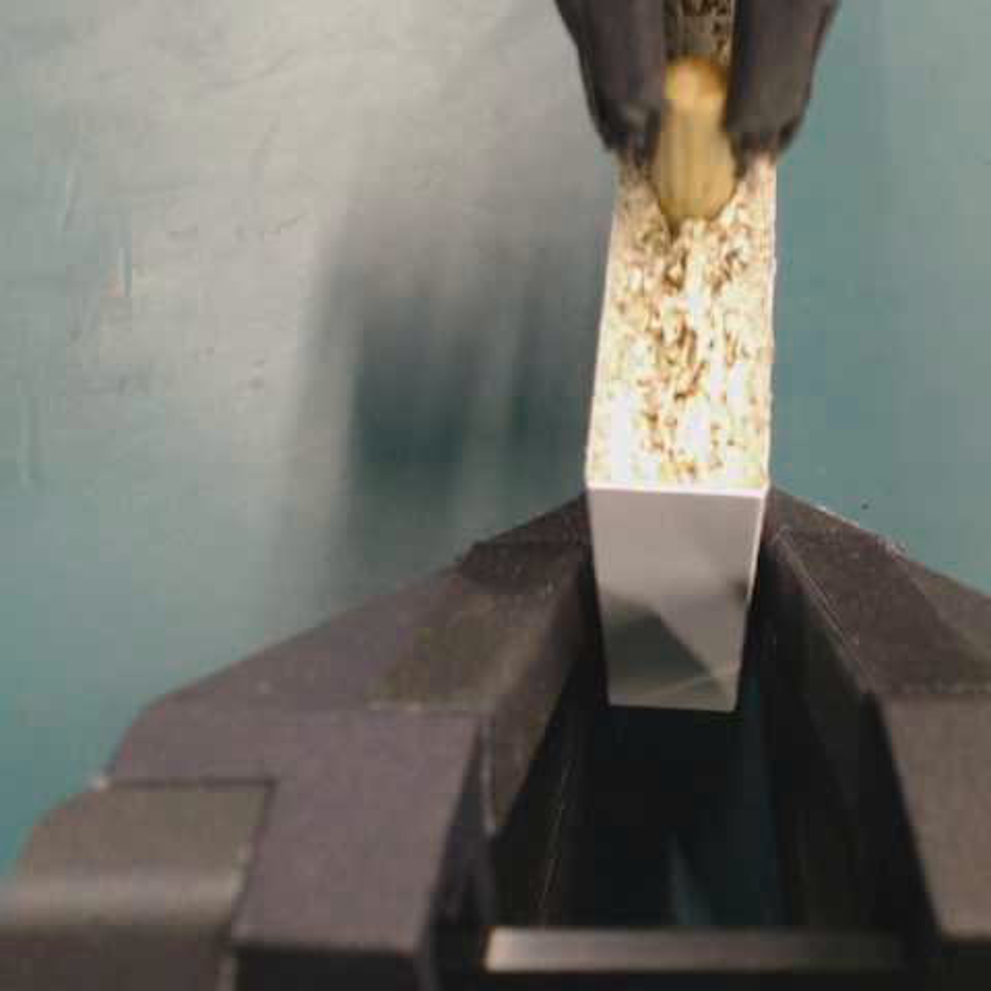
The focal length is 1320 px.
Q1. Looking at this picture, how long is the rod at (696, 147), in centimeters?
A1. Around 1.4 centimeters

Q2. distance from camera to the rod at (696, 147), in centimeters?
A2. Around 11.7 centimeters

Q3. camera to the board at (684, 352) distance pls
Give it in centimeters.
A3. Around 11.8 centimeters

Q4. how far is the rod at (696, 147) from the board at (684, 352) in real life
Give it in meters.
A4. Around 0.018 meters

